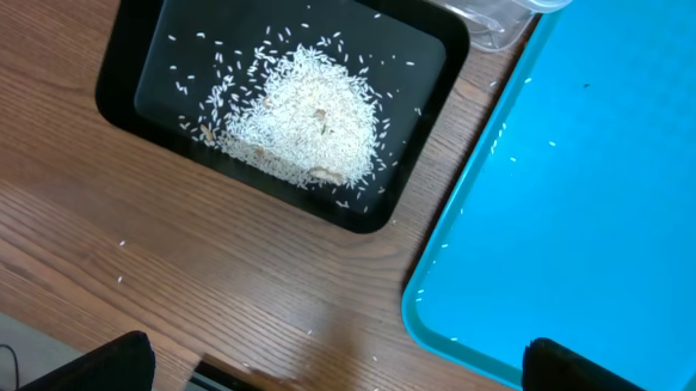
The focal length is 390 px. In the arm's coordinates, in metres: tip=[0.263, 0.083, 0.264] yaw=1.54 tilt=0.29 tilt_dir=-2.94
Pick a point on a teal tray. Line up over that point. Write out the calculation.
Teal tray: pixel (571, 257)
Spot straight below the gripper: (358, 202)
Gap right in the picture ≈ 0.196 m
Gap up in the picture ≈ -0.047 m
Picture right, in the arm's axes = (cos(yaw), sin(yaw)) = (cos(1.54), sin(1.54)) = (0.031, 1.000)
Picture up, in the arm's axes = (-sin(yaw), cos(yaw)) = (-1.000, 0.031)
Move = gap right × picture right + gap up × picture up = 0.196 × (0.031, 1.000) + (-0.047) × (-1.000, 0.031) = (0.053, 0.195) m
New position = tip + move = (0.263, 0.083) + (0.053, 0.195) = (0.316, 0.278) m
Length of the move = √(0.053² + 0.195²) = 0.202 m
Already lined up (within 0.02 m)? 0.202 ≥ 0.02, so no
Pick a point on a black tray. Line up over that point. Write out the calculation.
Black tray: pixel (417, 31)
Spot straight below the gripper: (358, 202)
Gap right in the picture ≈ 0.047 m
Gap up in the picture ≈ 0.147 m
Picture right, in the arm's axes = (cos(yaw), sin(yaw)) = (cos(1.54), sin(1.54)) = (0.031, 1.000)
Picture up, in the arm's axes = (-sin(yaw), cos(yaw)) = (-1.000, 0.031)
Move = gap right × picture right + gap up × picture up = 0.047 × (0.031, 1.000) + 0.147 × (-1.000, 0.031) = (-0.146, 0.052) m
New position = tip + move = (0.263, 0.083) + (-0.146, 0.052) = (0.117, 0.135) m
Length of the move = √((-0.146)² + 0.052²) = 0.155 m
Already lined up (within 0.02 m)? 0.155 ≥ 0.02, so no
